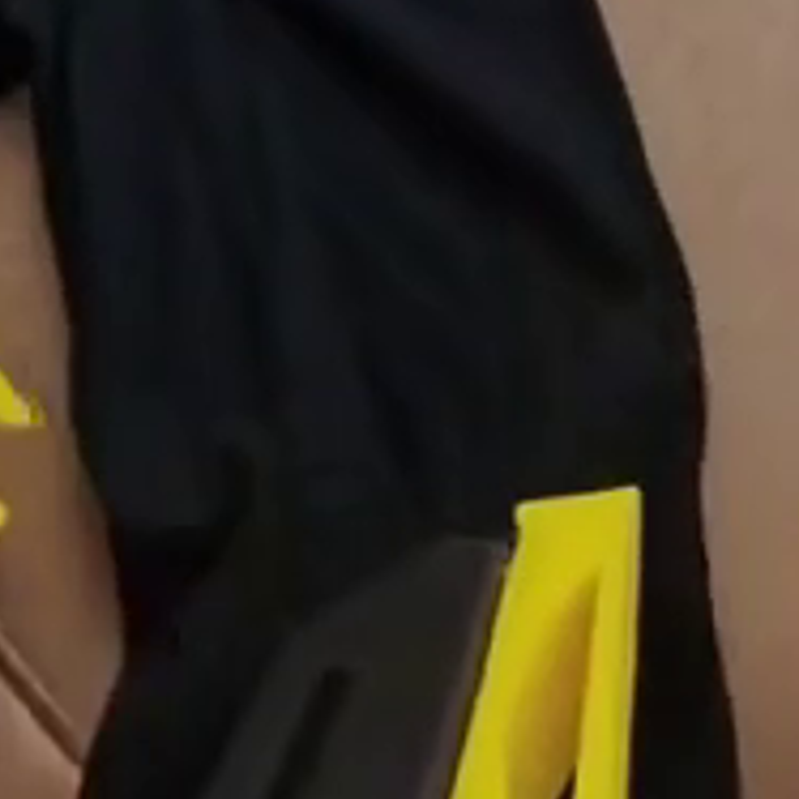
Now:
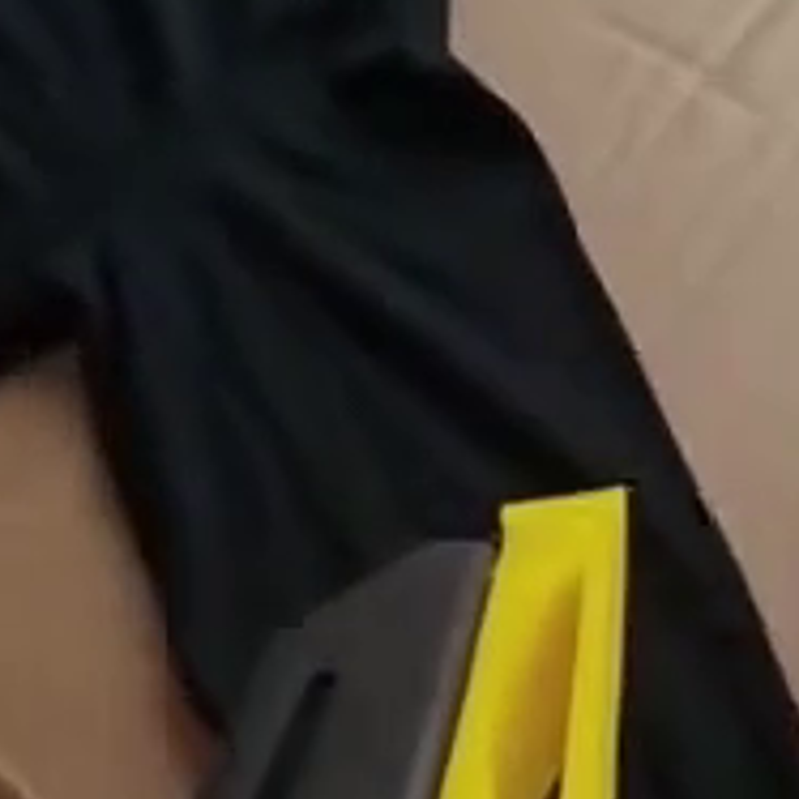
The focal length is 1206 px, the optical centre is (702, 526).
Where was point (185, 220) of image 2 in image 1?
out of view
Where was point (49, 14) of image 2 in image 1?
out of view
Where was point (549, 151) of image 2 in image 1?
out of view
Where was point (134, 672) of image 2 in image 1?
[57, 424]
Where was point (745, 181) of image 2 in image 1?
out of view
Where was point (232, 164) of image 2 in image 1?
out of view
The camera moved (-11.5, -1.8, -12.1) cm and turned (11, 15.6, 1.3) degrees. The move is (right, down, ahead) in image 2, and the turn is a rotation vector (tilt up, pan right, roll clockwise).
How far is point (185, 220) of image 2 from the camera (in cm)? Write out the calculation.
Match in image 1: out of view, so can't triangulate
Depth ≈ 54.0 cm
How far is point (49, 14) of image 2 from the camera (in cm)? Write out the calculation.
Match in image 1: out of view, so can't triangulate
Depth ≈ 62.1 cm
